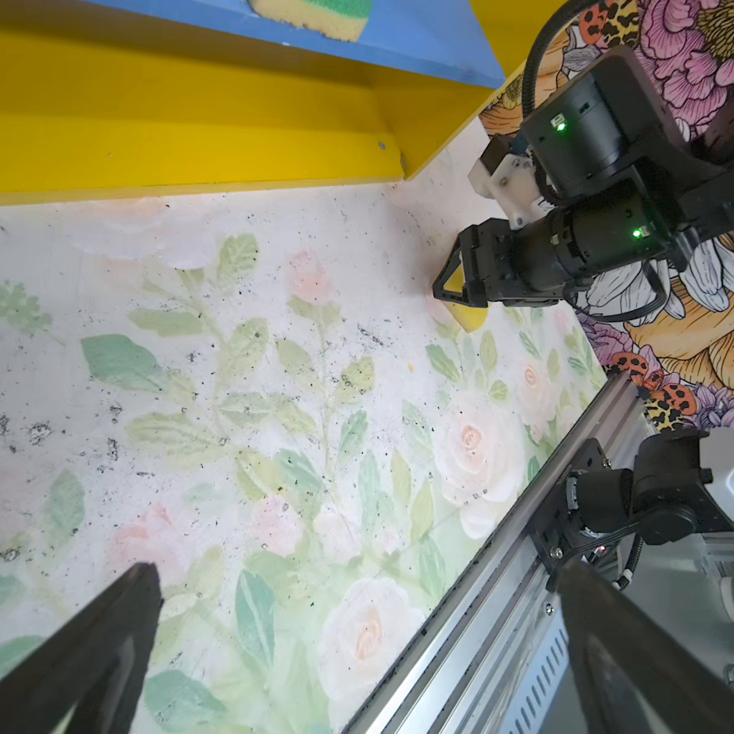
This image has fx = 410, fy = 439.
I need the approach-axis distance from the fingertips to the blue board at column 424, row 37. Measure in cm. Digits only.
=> 31.9
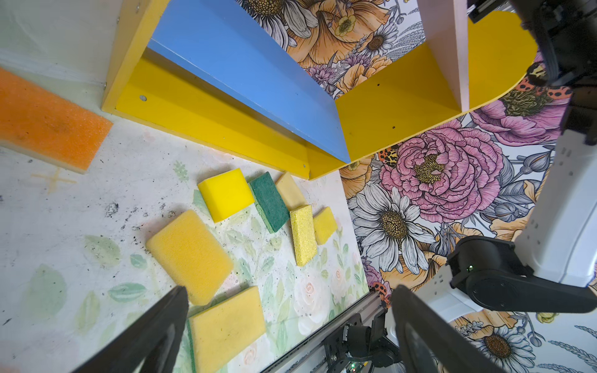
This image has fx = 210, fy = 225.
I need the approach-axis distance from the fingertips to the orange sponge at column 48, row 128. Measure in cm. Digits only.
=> 16.6
